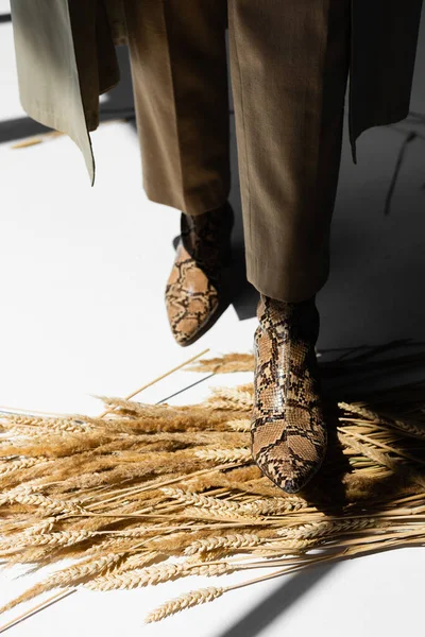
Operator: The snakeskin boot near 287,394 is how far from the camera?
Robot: Approx. 1.44 metres
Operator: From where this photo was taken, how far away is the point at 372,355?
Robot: Approx. 1.57 metres
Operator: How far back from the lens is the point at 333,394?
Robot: Approx. 1.54 metres
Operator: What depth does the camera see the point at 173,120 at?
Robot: Approx. 1.50 metres
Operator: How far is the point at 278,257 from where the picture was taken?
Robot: Approx. 1.39 metres
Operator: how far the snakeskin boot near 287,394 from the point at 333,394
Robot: Approx. 0.12 metres
